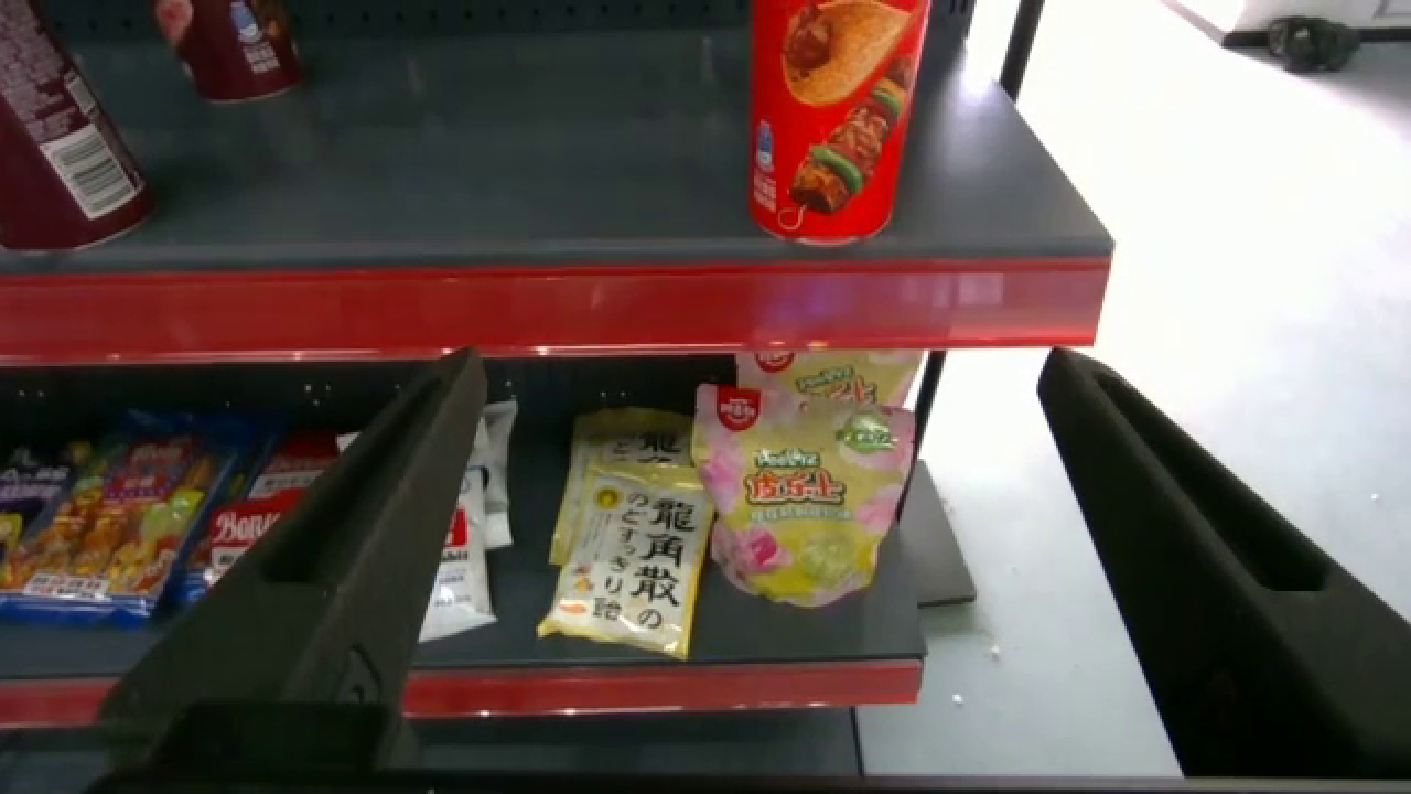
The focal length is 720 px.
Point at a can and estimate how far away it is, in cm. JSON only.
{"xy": [834, 47], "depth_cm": 25.4}
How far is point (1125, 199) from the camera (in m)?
2.25
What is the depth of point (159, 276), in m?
0.32
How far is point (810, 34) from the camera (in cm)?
25.2
